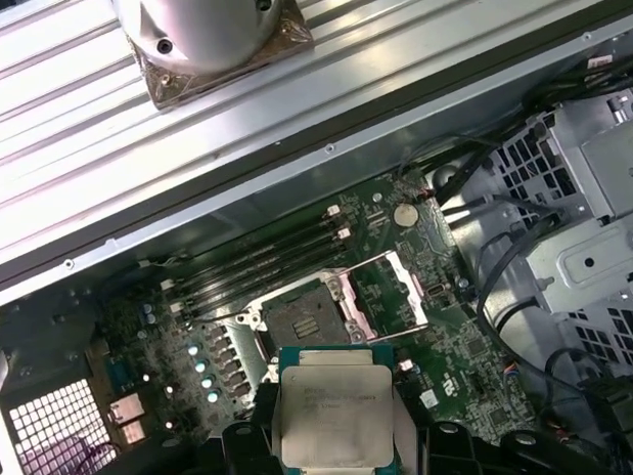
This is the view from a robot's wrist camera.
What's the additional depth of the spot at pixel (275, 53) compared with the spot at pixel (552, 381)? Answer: 5.9 cm
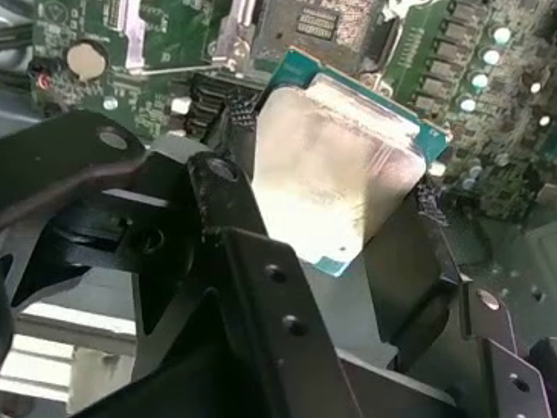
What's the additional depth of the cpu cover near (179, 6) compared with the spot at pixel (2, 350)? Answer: 24.7 cm
